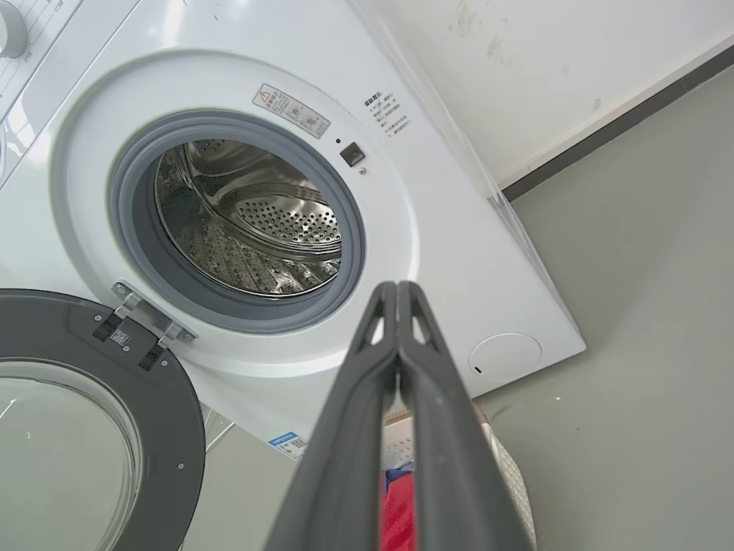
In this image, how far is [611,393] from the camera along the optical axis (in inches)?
22.00

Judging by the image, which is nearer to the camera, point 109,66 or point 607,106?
point 109,66

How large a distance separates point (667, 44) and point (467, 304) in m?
0.83

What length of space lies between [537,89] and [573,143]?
17.0cm

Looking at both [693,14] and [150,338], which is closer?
[150,338]

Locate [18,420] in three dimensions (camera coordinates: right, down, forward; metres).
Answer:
(-0.420, 0.174, 0.486)

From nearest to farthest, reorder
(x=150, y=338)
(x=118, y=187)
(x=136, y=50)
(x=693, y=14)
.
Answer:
1. (x=136, y=50)
2. (x=118, y=187)
3. (x=150, y=338)
4. (x=693, y=14)

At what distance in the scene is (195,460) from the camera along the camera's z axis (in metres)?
0.61

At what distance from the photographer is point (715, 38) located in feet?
2.68

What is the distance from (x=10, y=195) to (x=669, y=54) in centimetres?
126.3

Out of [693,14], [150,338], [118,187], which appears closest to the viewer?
[118,187]

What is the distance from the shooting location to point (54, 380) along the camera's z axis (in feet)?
1.69

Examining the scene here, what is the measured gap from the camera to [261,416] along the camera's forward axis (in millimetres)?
748

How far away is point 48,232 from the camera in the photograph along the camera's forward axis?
0.54m

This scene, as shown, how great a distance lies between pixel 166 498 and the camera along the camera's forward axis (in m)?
0.57

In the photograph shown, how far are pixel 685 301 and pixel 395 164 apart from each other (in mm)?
500

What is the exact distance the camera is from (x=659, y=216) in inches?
27.94

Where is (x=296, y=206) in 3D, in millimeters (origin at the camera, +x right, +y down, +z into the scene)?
(-162, -159, 921)

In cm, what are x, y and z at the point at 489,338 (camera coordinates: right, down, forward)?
(18.4, 9.5, 59.2)

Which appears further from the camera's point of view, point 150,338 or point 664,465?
point 150,338

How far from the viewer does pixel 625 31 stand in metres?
0.83

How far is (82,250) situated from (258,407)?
0.37 m

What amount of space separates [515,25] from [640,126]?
399 mm
